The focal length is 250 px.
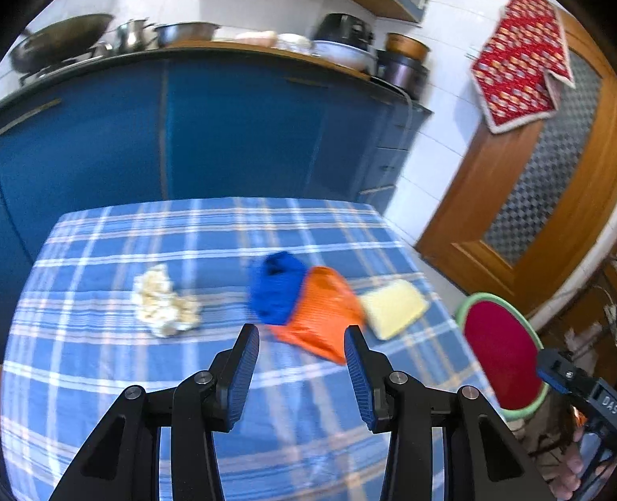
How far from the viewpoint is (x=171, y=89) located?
34.2cm

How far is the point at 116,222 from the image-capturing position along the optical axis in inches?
10.63

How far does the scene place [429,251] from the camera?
4.285 feet

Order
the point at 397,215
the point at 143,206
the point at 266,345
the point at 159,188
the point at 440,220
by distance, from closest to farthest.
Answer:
the point at 266,345
the point at 143,206
the point at 159,188
the point at 440,220
the point at 397,215

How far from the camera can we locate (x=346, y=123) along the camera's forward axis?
75.4cm

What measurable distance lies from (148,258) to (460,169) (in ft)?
4.330

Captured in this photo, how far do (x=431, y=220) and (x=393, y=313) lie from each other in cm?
121.5

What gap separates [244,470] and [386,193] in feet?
4.575

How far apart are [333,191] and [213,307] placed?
84.1 cm

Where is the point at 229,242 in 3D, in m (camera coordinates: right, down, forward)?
(-0.097, -0.010, 0.292)

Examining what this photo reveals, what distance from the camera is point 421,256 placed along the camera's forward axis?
1.361 metres

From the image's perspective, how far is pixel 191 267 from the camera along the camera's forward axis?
0.250m

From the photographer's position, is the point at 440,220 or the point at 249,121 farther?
the point at 440,220

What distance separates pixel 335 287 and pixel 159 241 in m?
0.219

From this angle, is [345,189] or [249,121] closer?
[249,121]

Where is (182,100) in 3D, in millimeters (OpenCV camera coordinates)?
(-245, -305, 374)

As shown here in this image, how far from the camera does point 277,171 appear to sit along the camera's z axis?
696 millimetres

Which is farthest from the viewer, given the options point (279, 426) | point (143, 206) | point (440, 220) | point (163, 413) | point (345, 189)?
point (440, 220)

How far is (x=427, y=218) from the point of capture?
4.319 ft

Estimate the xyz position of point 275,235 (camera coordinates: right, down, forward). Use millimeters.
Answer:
(-43, -19, 322)

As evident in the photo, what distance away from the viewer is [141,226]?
276 mm

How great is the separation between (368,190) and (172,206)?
1012mm

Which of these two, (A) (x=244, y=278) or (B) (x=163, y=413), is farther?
(A) (x=244, y=278)
